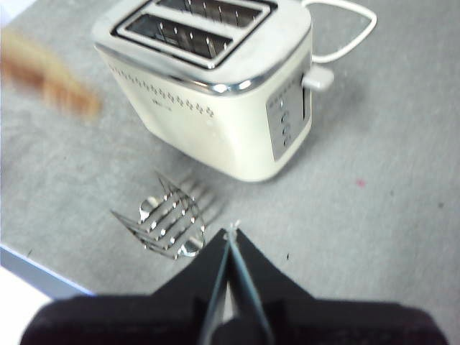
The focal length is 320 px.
gripper-frame offset to the toaster located at 218,75:
Left: 0.6 inches, up: 1.8 inches, forward: 7.6 inches.
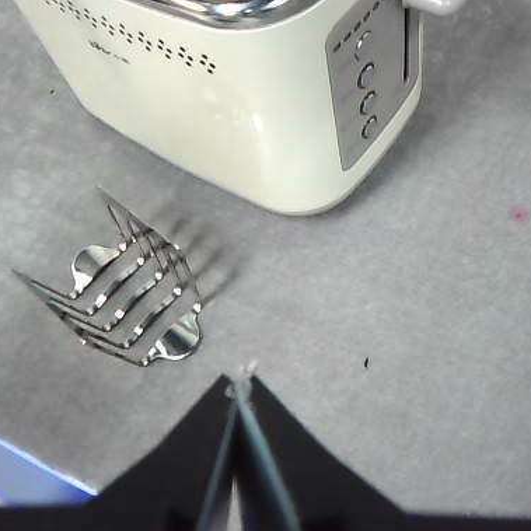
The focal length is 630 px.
gripper-frame offset to the button located at 367,76:
Right: 2.5 inches, up: 1.7 inches, forward: 9.0 inches.
